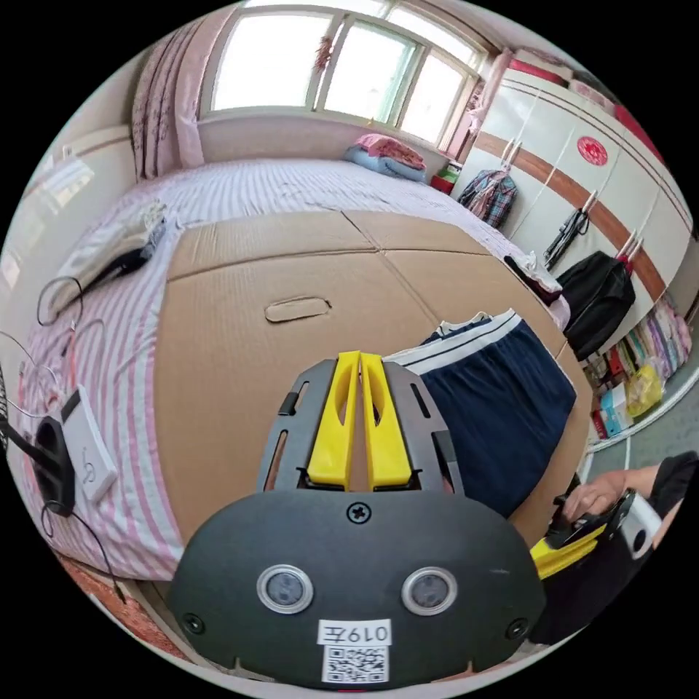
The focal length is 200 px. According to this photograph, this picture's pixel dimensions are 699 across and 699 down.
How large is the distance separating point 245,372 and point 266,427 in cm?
9.5

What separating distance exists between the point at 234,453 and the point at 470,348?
47.2cm

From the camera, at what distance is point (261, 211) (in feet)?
2.116

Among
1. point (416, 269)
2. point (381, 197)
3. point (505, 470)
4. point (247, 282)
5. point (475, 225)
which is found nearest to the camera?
point (505, 470)

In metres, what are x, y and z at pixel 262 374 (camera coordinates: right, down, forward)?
(-0.145, 0.031, 0.302)

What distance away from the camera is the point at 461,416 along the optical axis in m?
0.302

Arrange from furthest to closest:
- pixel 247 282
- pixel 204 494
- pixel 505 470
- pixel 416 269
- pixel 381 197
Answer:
pixel 381 197 → pixel 416 269 → pixel 247 282 → pixel 505 470 → pixel 204 494

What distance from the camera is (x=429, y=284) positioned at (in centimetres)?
54.4

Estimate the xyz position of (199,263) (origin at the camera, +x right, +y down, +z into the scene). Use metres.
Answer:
(-0.389, -0.228, 0.396)

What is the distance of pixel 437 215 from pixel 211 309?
1.392 m

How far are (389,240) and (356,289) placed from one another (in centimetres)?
32.8

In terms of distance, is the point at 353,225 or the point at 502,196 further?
the point at 502,196

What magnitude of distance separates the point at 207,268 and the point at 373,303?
411 mm

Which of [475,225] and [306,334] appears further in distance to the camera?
[475,225]

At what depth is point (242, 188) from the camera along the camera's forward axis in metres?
0.799

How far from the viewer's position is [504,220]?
185.9 centimetres

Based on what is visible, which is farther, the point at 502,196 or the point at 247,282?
the point at 502,196

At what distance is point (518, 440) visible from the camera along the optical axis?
0.985 feet

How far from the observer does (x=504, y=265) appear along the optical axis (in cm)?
89.1

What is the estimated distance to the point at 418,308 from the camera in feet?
1.549

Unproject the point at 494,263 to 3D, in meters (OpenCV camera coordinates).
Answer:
(0.716, -0.471, 0.843)

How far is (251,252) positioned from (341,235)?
0.941 ft

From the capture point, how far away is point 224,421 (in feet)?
0.804
